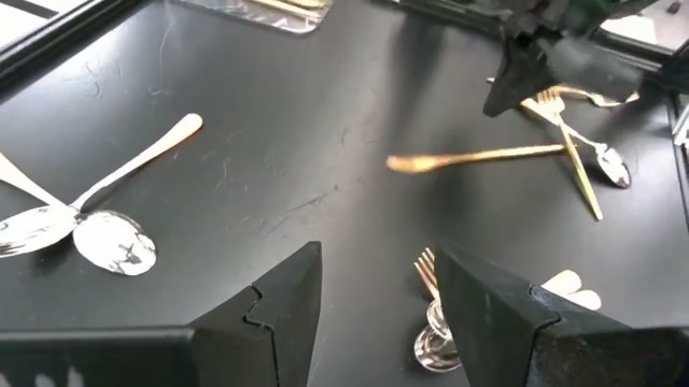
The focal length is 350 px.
### If this shot were printed on clear film and looked at from the front, would the fork at <553, 105> appear on the right or left of the spoon at <39, 227>?
right

### Putting the spoon at <39, 227> and the fork at <553, 105> in a lunchbox without changing their sideways order in the image, on which side does the fork at <553, 105> end up: right or left?
right

### Plotting raw top-origin pixel (x, y) centers on a standard y-up chart, which point sits nearer the chart's top, the fork at <553, 105> or the spoon at <39, 227>?
the spoon

### Suppose scene points in front of the lens get negative z values. Which object's z is the minimum of the two, the fork at <553, 105> or the spoon at <39, 227>?
the fork

### If this photo were flipped upside down, would the spoon at <39, 227> appear below the fork at <553, 105>?
no

